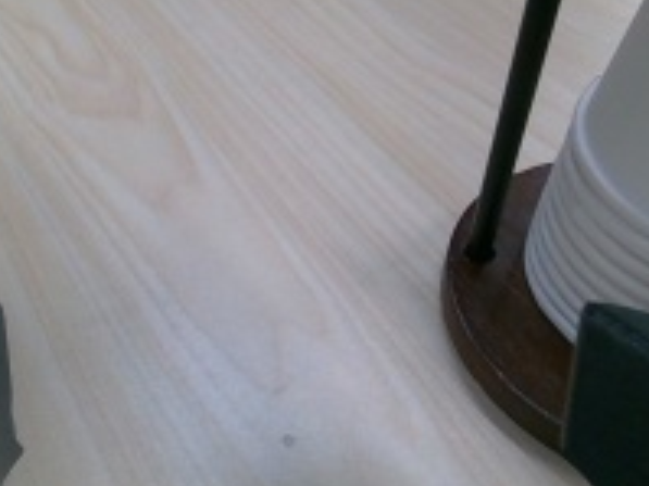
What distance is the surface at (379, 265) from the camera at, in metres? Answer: The camera is 0.219m from the surface at (379, 265).
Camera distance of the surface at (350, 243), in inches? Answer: It's 8.9in away.
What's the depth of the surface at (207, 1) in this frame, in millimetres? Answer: Somewhere near 327mm.
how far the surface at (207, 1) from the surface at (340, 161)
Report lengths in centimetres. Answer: It comes to 12.5cm.
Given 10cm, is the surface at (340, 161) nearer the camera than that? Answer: No
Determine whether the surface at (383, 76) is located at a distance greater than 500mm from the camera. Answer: No
